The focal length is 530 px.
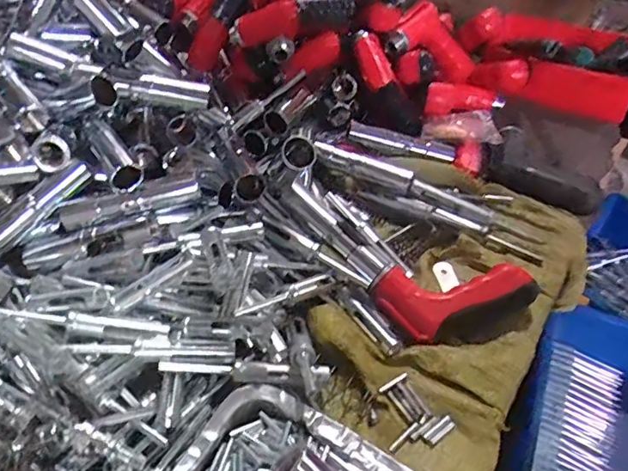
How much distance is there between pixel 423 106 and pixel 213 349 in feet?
1.23

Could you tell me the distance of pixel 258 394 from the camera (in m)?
0.40

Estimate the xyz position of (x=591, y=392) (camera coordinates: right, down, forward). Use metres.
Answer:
(0.465, 0.263, 0.910)

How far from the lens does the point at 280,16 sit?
0.53 meters

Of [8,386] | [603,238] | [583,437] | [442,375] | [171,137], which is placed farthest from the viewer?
[603,238]

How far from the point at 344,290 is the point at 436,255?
0.337ft

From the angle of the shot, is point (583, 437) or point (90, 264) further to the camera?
point (583, 437)

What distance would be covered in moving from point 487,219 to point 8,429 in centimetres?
46.1

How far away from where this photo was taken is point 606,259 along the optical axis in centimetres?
130.1

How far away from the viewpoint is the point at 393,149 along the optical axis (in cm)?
58.5

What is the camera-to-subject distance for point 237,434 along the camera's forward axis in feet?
1.29

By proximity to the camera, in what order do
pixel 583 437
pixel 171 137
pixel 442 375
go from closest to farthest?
1. pixel 442 375
2. pixel 171 137
3. pixel 583 437

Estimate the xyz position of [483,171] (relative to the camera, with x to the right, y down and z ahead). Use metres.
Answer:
(0.188, -0.071, 0.598)

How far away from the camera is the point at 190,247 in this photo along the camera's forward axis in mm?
454

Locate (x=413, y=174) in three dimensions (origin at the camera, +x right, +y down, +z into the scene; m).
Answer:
(0.104, -0.064, 0.558)

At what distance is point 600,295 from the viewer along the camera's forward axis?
4.167 feet

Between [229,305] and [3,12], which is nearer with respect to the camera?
[229,305]

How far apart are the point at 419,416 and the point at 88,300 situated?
274mm

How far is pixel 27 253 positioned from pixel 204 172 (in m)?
0.18

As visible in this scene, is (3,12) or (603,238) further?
(603,238)

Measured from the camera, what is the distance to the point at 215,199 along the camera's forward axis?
0.50m

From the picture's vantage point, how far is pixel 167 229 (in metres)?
0.48

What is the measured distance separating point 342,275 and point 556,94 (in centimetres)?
40.1
